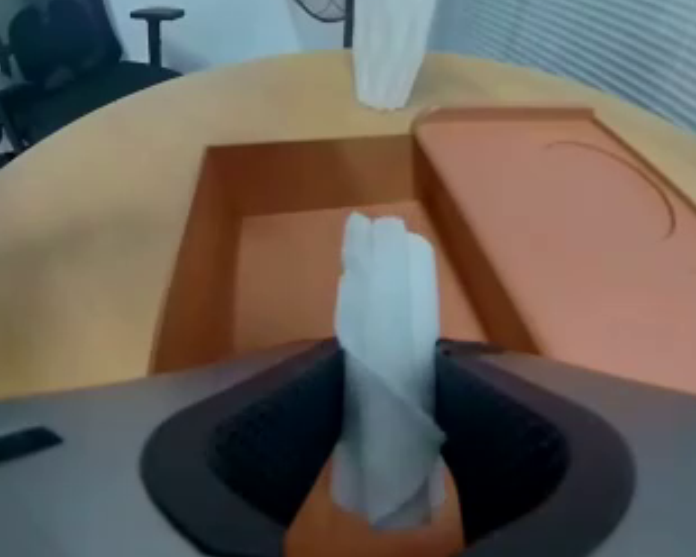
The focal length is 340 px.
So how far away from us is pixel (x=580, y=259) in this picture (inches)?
Maybe 5.0 inches.
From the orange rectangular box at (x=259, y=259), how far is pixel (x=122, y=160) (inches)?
It's about 6.8 inches.
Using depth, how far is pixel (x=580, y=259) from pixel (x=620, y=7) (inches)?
Just about 29.3 inches.
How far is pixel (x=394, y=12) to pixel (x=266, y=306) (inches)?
Roughly 10.0 inches.
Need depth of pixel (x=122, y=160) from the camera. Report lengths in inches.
Maybe 10.1 inches.
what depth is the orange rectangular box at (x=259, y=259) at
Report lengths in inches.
Roughly 8.1 inches from the viewpoint.
